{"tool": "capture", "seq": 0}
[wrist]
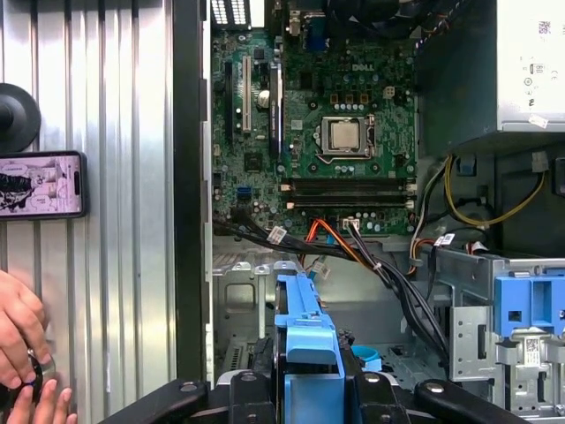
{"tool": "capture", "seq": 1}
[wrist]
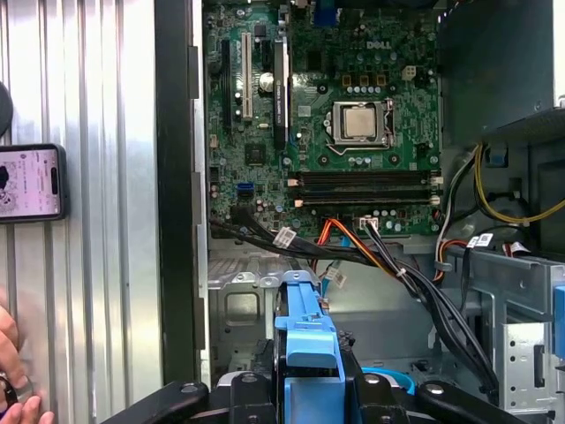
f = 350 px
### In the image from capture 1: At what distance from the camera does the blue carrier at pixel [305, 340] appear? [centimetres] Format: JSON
{"estimate_cm": 11.4}

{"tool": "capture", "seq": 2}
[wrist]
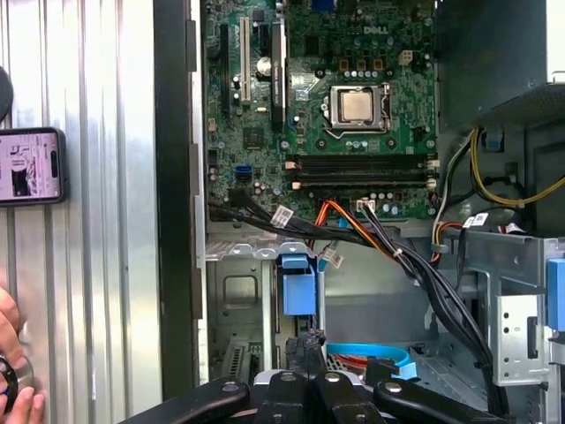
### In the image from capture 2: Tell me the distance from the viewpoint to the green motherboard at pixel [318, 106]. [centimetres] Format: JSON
{"estimate_cm": 36.9}

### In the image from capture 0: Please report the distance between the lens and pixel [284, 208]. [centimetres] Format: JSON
{"estimate_cm": 41.3}

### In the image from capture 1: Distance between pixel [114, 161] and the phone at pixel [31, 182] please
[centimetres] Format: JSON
{"estimate_cm": 8.4}

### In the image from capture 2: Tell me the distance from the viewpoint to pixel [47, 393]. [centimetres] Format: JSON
{"estimate_cm": 37.8}

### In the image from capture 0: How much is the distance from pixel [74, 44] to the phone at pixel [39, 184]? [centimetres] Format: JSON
{"estimate_cm": 17.4}

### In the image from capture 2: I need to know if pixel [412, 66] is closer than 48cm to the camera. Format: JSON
{"estimate": true}

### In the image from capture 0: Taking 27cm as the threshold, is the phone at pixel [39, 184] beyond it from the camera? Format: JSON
{"estimate": true}

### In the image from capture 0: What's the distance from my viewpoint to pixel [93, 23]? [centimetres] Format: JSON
{"estimate_cm": 41.9}

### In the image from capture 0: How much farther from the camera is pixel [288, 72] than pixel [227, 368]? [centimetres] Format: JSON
{"estimate_cm": 5.7}

